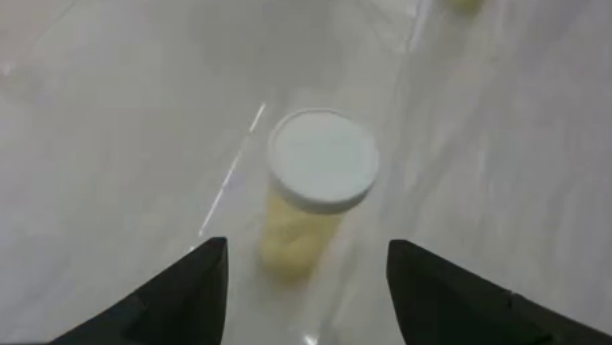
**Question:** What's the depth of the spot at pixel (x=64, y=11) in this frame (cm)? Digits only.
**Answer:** 22.5

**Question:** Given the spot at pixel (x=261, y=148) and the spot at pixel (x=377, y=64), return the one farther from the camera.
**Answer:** spot at pixel (x=377, y=64)

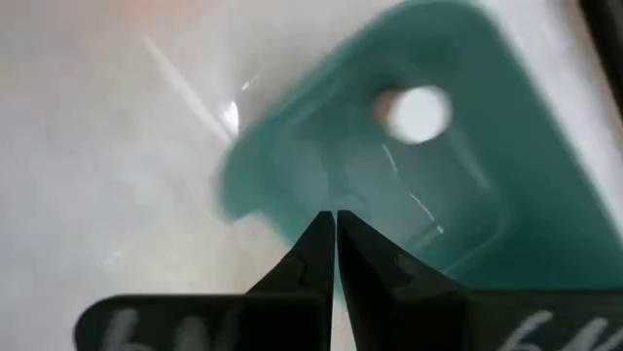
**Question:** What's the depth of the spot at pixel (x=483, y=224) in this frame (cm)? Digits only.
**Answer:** 23.6

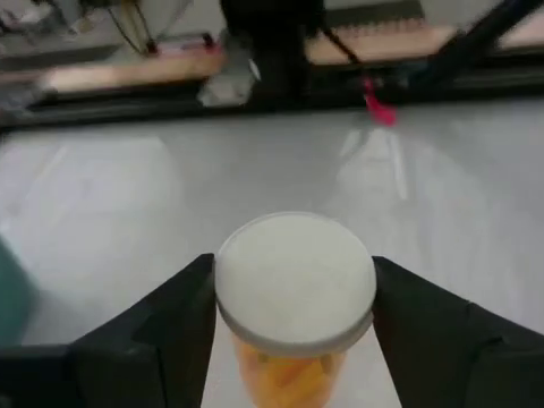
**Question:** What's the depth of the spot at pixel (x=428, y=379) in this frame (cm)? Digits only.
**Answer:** 7.5

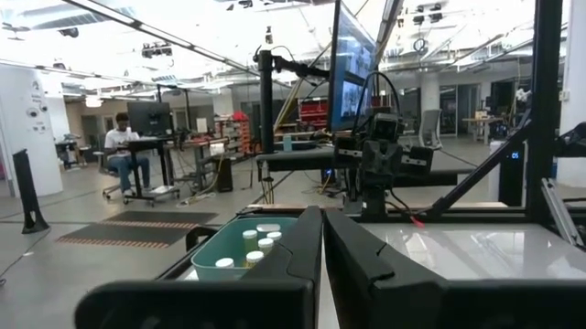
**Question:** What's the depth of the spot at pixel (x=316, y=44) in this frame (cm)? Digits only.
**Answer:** 388.2

